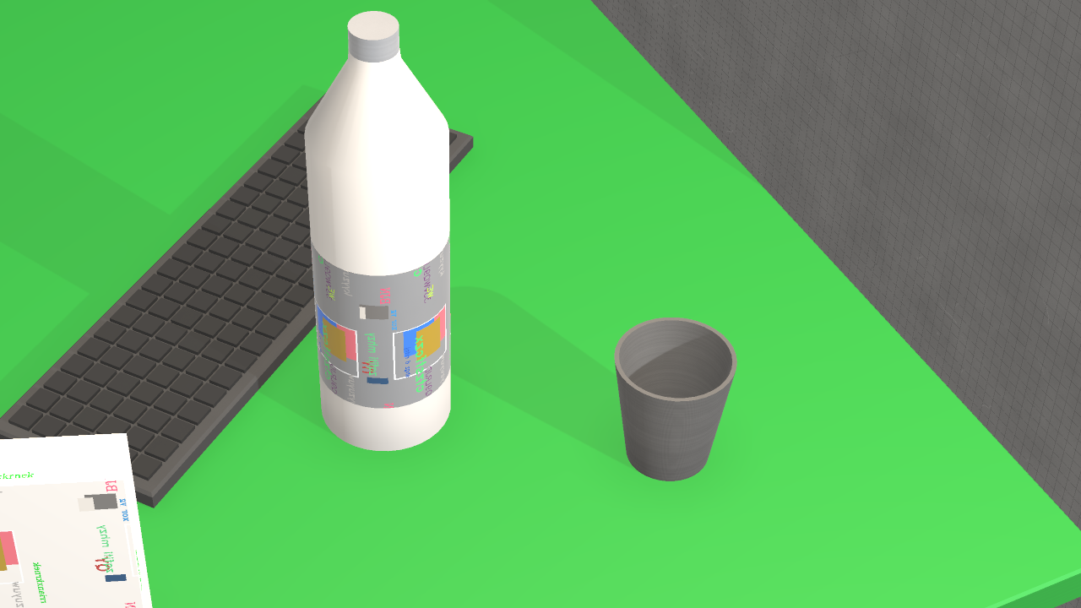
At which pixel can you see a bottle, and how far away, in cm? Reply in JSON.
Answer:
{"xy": [380, 246], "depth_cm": 131.8}

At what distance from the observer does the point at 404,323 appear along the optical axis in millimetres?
1364

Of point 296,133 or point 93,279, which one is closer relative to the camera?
point 93,279

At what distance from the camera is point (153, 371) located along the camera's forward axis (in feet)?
4.804

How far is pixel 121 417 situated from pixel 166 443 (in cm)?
4.2

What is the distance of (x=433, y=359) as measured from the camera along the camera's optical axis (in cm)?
140.3

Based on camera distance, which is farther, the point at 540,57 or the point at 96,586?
the point at 540,57

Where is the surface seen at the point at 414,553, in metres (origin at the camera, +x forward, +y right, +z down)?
(1.370, -0.080, 0.159)

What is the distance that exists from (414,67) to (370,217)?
0.482 metres

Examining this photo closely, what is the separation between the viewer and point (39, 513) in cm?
119.5

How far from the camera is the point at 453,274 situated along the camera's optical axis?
157.2 cm

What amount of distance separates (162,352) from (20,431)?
11.2 centimetres

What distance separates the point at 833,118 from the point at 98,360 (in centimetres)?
63.1

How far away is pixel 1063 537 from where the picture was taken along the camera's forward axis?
1.393m

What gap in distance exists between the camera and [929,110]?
1613 mm

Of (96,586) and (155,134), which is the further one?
(155,134)

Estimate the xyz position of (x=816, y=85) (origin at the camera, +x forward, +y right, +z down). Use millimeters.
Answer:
(1754, 224, -177)

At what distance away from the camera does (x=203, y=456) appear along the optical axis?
4.689 feet
